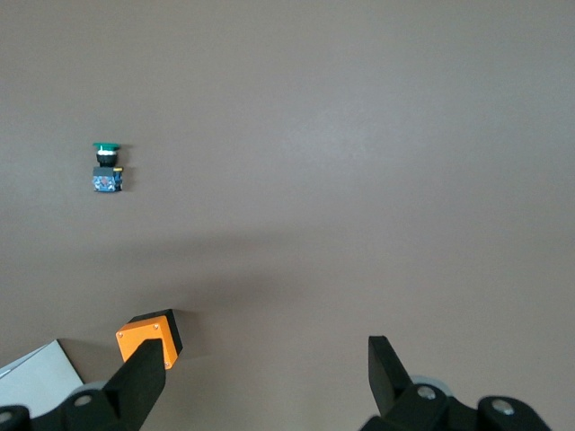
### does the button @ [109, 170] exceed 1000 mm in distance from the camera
no

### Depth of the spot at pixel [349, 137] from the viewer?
It's about 56.8 cm away.

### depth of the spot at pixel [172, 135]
Estimated at 56.7 cm.

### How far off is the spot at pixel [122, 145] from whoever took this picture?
Roughly 56.8 cm.

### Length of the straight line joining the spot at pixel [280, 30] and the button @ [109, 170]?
Close to 35.0 cm.

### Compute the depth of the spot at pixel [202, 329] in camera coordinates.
I'd say 60.4 cm.

